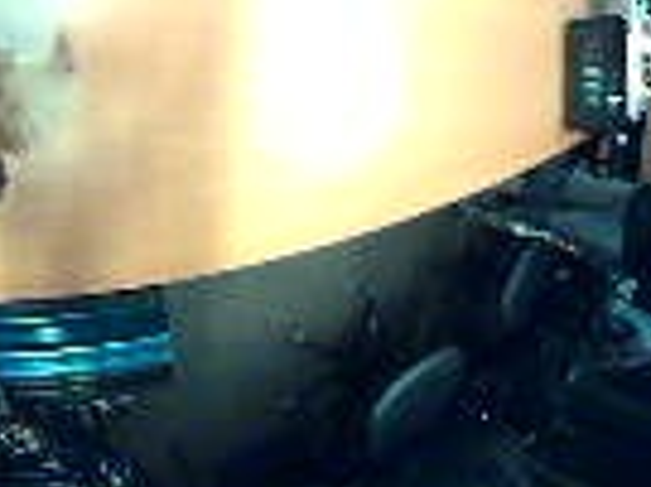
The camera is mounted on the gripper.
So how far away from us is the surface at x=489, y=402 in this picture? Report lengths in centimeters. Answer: 188.3
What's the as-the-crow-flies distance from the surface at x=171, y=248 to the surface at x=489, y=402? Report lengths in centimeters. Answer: 202.6
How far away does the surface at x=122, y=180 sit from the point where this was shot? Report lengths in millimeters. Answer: 319
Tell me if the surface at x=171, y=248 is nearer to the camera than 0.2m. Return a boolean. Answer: False
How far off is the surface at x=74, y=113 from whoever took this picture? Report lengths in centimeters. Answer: 26.5
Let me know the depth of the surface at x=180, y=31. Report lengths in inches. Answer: 11.2
